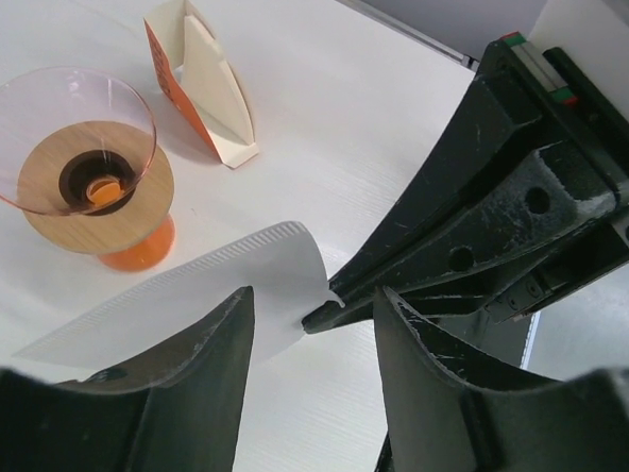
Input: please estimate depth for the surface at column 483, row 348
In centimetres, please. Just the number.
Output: 51.0
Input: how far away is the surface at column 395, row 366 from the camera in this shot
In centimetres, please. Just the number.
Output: 11.0
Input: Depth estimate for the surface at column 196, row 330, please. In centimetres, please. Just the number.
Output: 10.2
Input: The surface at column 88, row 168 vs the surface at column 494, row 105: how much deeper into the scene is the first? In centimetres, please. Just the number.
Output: 23.7
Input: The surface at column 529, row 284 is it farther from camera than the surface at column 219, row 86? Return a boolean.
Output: false
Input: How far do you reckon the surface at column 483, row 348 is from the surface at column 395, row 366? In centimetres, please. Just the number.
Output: 45.4
